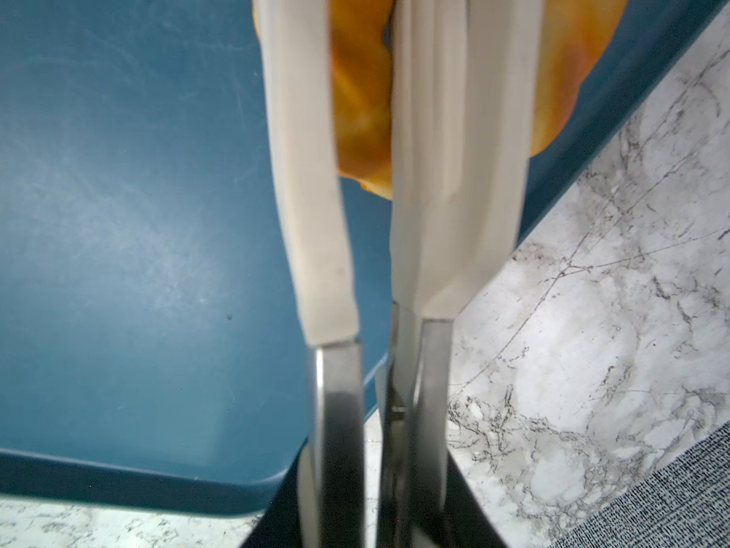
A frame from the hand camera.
The estimated depth of the point at x=692, y=89 from the camera is 5.0in.
Ranking the point at x=662, y=524 and the point at x=307, y=458 by depth, the farther comes out as the point at x=662, y=524.
Looking at the point at x=45, y=382 and the point at x=203, y=147, what sits nearer the lens is the point at x=203, y=147.
The range from the camera to the point at x=133, y=339 is 4.8in.
Relative to the camera, the point at x=706, y=159 sits at a depth of 5.8in.
